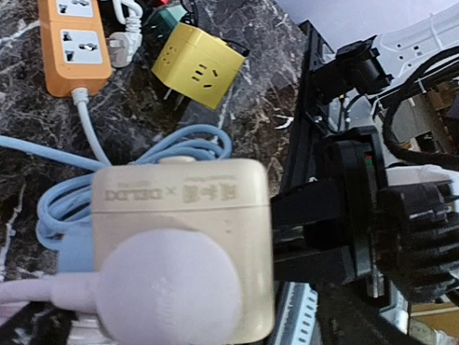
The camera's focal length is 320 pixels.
Does the yellow cube near (197, 67) lie closer to the camera than the round pale lilac plug, or farther from it?
A) farther
B) closer
Answer: A)
Quick one: is the orange two-outlet strip right or left of the gripper in the frame?
A) right
B) left
Answer: B)
From the viewpoint of the camera, is the orange two-outlet strip to the right or left of the yellow cube near (197, 67)?
A) left
B) right
Answer: A)
Assuming the fingertips can cover 80 mm in a straight line, is the cream cube socket too far for them to reach?
A) Yes
B) No
Answer: B)
Against the orange two-outlet strip as a reference, what is the depth of the round pale lilac plug relative to the camera? Select farther or closer.
A) closer
B) farther
Answer: A)
Hey, in this wrist-cam shot, is the yellow cube near (197, 67) down or up from the cream cube socket?
A) up
B) down
Answer: A)
In the picture, is the round pale lilac plug further left or further right than the orange two-outlet strip?
A) right
B) left
Answer: A)
